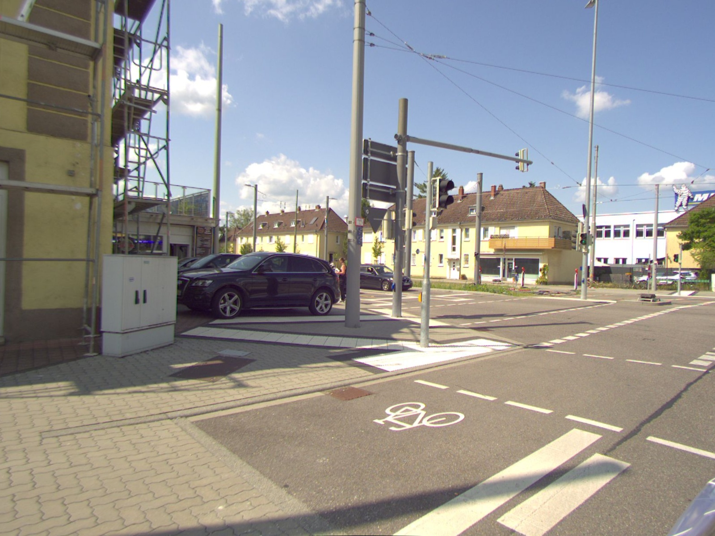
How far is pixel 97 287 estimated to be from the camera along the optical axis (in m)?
6.44

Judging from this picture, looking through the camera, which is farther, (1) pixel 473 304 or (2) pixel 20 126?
(1) pixel 473 304

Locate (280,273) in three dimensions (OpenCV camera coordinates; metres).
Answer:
(-1.96, 0.12, 11.44)

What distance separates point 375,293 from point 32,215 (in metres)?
17.4

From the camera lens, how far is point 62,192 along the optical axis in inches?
257

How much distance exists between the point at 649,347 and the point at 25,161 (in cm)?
1143

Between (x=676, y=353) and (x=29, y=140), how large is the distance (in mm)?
11429

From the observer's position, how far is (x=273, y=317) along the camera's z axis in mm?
11175

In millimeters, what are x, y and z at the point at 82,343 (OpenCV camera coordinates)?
(-4233, 1116, 6926)

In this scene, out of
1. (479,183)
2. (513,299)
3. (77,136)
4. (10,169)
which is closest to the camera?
(10,169)

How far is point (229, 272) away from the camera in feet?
34.9

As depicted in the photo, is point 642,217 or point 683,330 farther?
point 642,217

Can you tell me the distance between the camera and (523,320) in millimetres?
13087

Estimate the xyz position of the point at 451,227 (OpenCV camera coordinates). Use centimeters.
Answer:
(1103, -457, 5180)

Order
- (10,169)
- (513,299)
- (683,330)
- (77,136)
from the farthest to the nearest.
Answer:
(513,299), (683,330), (77,136), (10,169)

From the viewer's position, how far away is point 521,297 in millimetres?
21109

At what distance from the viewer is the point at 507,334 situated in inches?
413

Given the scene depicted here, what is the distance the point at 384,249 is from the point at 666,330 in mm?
49334

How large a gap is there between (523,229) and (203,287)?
134 feet

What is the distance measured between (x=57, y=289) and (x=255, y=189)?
123ft

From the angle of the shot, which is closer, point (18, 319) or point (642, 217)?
point (18, 319)

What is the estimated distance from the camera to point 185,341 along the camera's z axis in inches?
301

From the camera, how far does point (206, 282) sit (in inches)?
405
